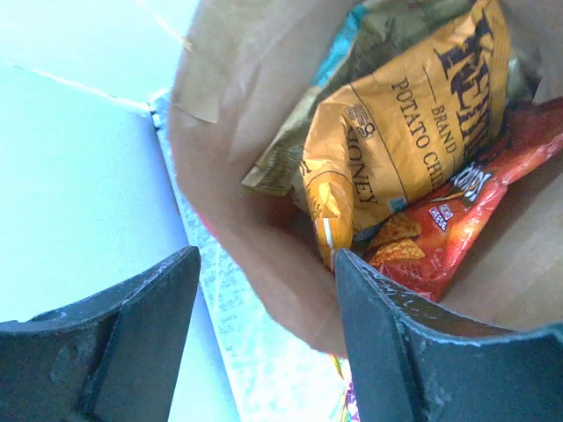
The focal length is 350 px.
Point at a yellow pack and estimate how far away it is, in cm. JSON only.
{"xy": [393, 134], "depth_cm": 30.6}
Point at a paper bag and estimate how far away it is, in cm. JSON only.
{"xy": [252, 59], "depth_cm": 28.4}
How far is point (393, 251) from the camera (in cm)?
31.6
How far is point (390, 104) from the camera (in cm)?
29.1
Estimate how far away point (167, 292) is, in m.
0.103
